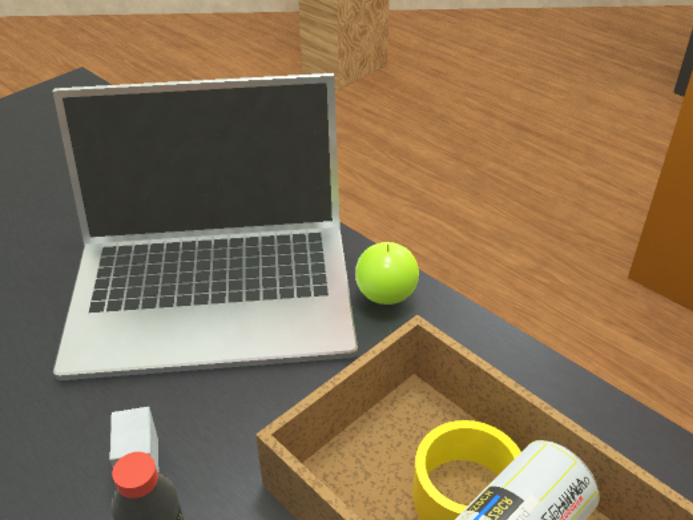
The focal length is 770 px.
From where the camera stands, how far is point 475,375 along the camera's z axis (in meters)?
0.70

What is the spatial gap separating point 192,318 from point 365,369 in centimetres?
22.7

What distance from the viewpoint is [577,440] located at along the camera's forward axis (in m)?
0.64

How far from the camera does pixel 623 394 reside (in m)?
0.76

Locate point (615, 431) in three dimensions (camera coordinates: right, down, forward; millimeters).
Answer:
(254, 162, 730)

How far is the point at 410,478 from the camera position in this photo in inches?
27.13

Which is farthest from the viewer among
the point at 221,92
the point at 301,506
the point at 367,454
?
the point at 221,92

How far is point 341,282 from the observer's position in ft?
2.85

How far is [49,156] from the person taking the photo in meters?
1.09

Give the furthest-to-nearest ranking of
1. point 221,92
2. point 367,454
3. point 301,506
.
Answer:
point 221,92
point 367,454
point 301,506

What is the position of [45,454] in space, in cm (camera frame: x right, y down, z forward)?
(-28.0, 18.1, 71.3)

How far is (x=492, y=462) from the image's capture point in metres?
0.69

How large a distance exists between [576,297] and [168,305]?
1336mm

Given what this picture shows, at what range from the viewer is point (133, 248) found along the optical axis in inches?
36.09

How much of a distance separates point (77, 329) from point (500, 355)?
0.45 m

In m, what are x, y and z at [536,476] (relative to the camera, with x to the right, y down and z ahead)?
(0.139, 0.159, 0.566)

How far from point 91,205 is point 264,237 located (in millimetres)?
207

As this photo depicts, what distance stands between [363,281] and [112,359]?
274 mm

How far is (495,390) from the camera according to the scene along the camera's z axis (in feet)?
2.27

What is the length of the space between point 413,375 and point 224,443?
19.9 cm

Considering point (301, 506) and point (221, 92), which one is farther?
point (221, 92)
